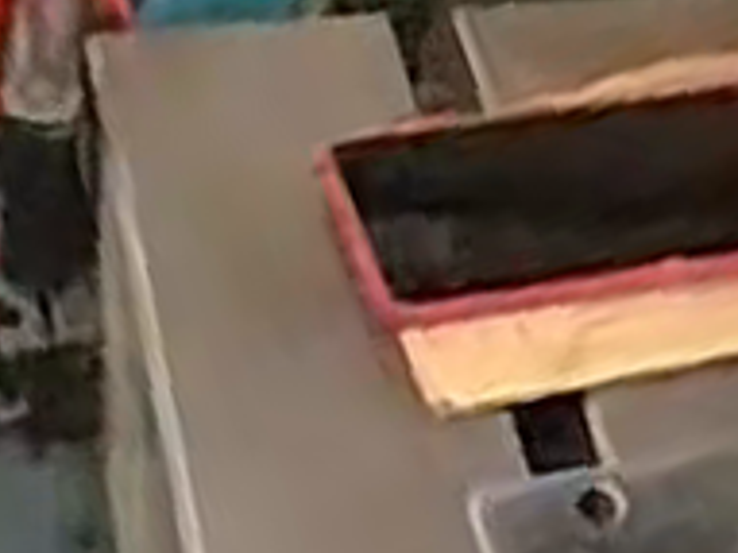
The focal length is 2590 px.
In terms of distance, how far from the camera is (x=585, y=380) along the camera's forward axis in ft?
2.668

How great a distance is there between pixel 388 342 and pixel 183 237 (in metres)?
0.087

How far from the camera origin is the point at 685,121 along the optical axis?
2.846ft

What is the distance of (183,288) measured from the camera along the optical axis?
85.5 centimetres

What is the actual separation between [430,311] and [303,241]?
6.3cm

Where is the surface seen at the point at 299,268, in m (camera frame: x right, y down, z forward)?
(-0.023, -0.003, 0.845)

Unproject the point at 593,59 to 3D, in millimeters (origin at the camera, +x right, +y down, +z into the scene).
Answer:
(78, -76, 920)

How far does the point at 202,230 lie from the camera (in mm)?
862

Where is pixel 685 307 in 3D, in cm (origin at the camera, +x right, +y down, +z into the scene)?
(9.8, 1.0, 82.6)

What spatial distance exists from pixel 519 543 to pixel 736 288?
0.250 meters

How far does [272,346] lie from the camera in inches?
32.95

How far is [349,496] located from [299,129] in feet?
0.473

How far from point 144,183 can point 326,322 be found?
0.086 meters

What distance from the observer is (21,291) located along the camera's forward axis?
91.4 centimetres

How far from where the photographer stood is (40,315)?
910 mm

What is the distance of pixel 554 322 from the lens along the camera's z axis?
815 millimetres

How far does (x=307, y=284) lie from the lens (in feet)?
2.768
